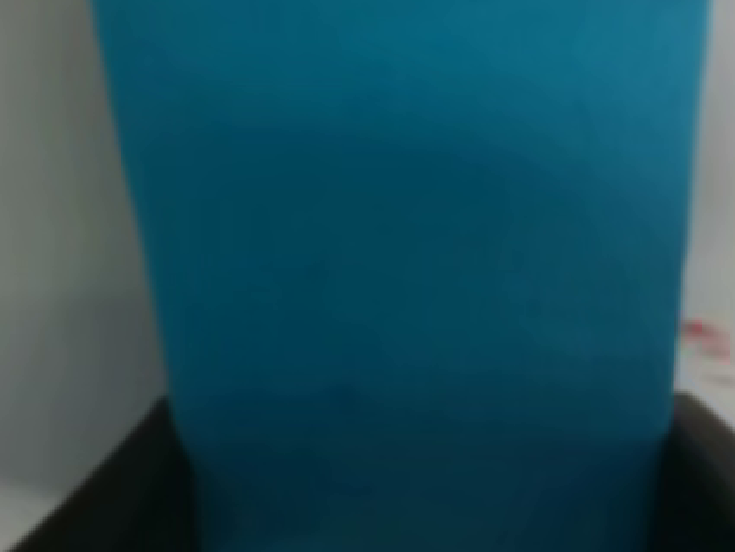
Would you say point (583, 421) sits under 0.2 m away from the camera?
yes
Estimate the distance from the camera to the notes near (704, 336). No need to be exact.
The distance between the lens and the notes near (704, 336) is 0.12 m.
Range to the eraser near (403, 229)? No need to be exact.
Looking through the camera, the eraser near (403, 229) is about 0.09 m away.
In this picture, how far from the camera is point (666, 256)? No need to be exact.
Judging by eye, point (666, 256) is 0.10 m from the camera.
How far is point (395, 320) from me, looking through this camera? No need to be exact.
The camera sees point (395, 320) at a depth of 0.10 m.
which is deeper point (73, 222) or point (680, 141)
When point (73, 222) and point (680, 141) are compared by camera distance, the farther is point (73, 222).
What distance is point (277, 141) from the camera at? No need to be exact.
In this image, the depth of point (277, 141) is roughly 0.09 m.
